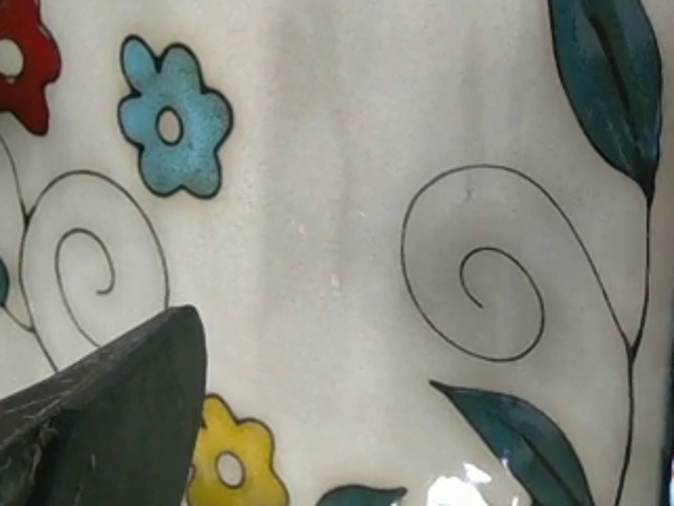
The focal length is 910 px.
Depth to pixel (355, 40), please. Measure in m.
Approx. 0.165 meters

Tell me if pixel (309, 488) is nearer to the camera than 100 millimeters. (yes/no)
No

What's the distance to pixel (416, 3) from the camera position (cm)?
Approx. 15.4 centimeters

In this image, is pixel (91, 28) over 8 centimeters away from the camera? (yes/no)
Yes

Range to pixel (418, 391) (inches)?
Approx. 6.9 inches

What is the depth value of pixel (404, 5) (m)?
Approx. 0.156 meters

